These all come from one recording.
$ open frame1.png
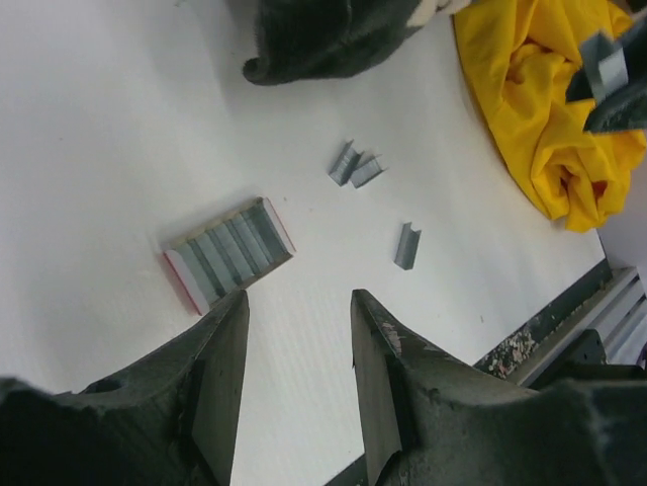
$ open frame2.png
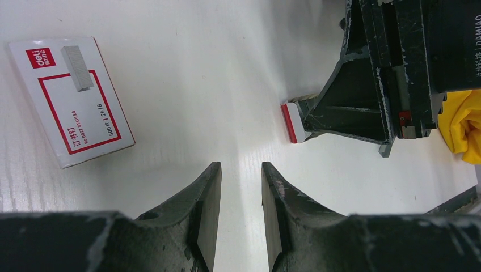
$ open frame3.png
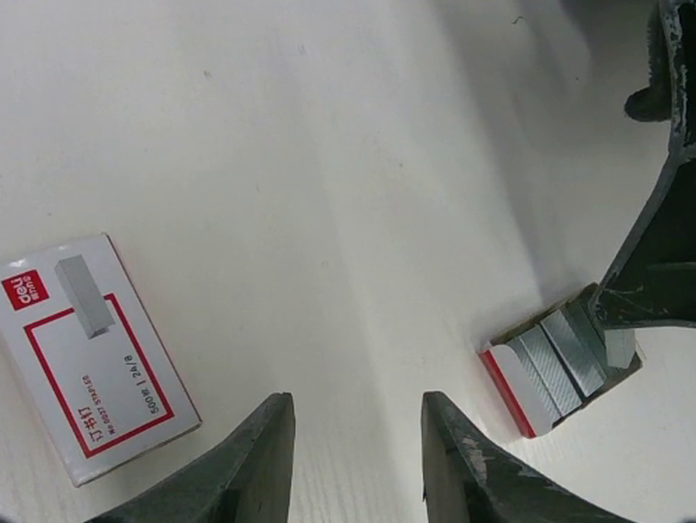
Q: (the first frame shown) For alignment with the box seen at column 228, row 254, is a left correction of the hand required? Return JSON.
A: {"value": true}
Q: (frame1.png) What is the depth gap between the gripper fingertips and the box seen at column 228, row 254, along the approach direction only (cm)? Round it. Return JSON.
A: {"value_cm": 7}
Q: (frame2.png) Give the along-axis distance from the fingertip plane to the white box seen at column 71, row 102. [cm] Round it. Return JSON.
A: {"value_cm": 2}
